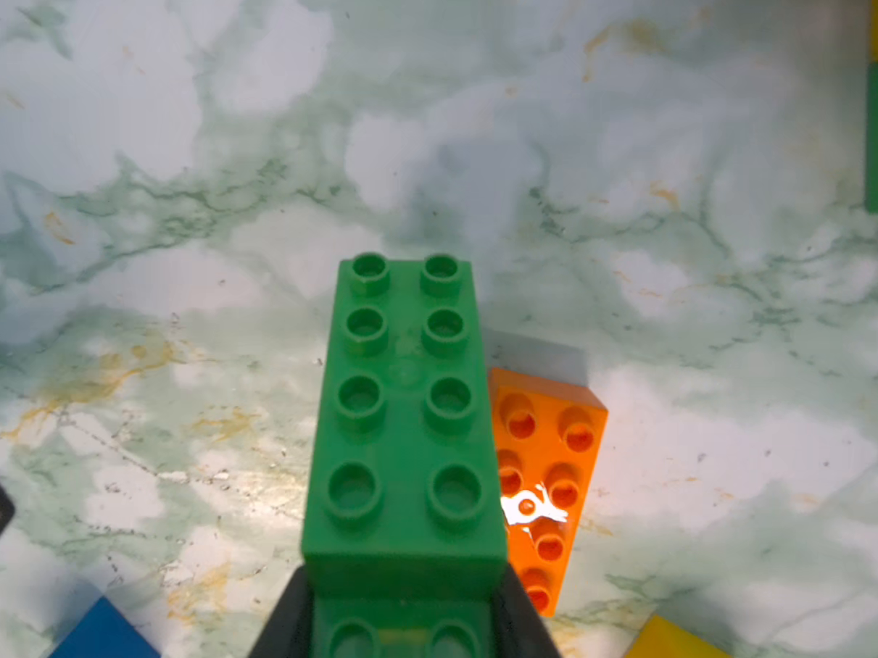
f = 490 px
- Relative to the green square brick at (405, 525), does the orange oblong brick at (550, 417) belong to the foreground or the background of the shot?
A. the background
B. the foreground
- A
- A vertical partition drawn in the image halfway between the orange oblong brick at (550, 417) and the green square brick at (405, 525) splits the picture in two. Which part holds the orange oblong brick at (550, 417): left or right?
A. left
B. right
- B
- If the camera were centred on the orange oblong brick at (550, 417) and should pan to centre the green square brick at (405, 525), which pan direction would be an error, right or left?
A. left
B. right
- B
